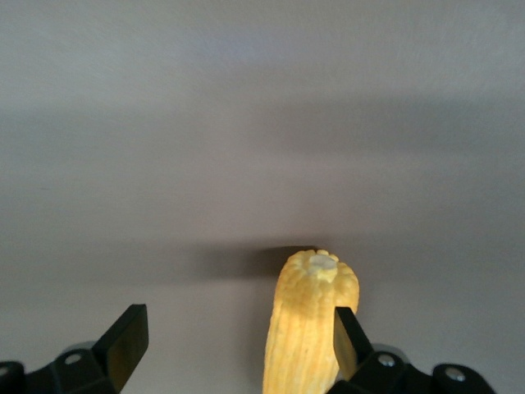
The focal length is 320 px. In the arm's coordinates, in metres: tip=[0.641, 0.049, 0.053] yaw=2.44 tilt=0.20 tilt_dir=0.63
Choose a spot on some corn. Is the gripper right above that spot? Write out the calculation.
Corn: at (311, 324)
Where the gripper would land: (251, 261)
Gap right in the image ≈ 0.036 m
Gap up in the image ≈ -0.015 m
Image right, in the arm's axes = (cos(yaw), sin(yaw)) = (cos(2.44), sin(2.44)) = (-0.764, 0.645)
Image up, in the arm's axes = (-sin(yaw), cos(yaw)) = (-0.645, -0.764)
Move = gap right · image right + gap up · image up = 0.036 · (-0.764, 0.645) + (-0.015) · (-0.645, -0.764) = (-0.018, 0.035) m
Target = tip + move = (0.641, 0.049) + (-0.018, 0.035) = (0.623, 0.084) m
Length of the move = √((-0.018)² + 0.035²) = 0.039 m
Lined up (within 0.02 m)? 0.039 ≥ 0.02, so no
